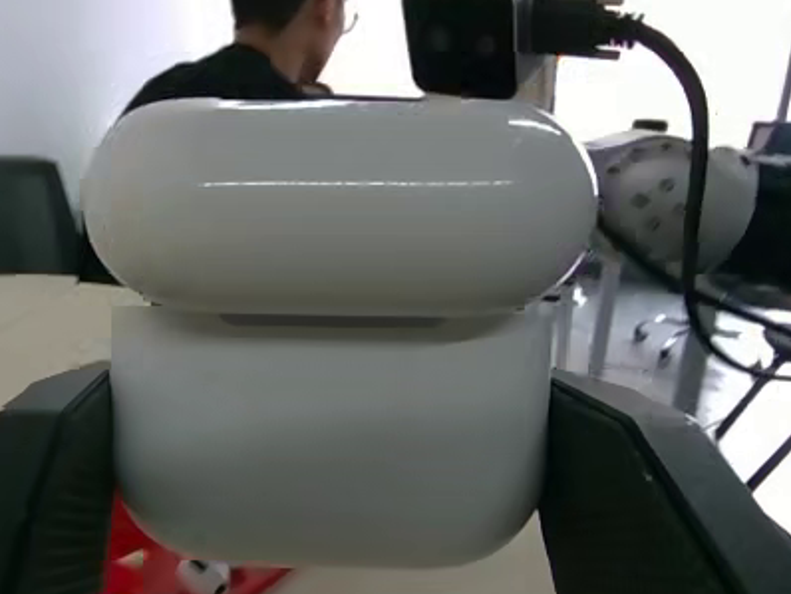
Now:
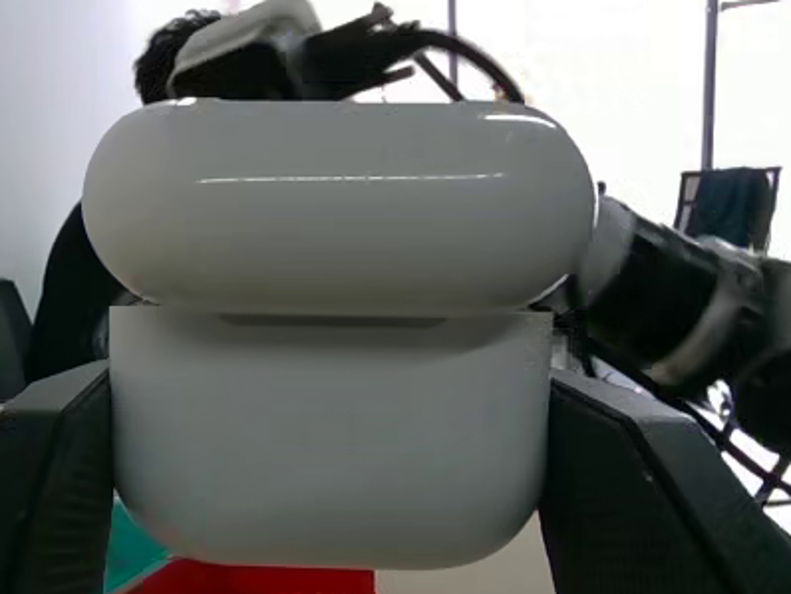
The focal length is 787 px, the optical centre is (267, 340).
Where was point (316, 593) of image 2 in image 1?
hidden
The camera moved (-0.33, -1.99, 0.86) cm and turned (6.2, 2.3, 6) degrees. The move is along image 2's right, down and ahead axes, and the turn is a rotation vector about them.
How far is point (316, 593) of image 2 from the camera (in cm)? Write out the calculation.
Same point in image 1: hidden, so can't triangulate
Depth by eye ≈ 35.0 cm
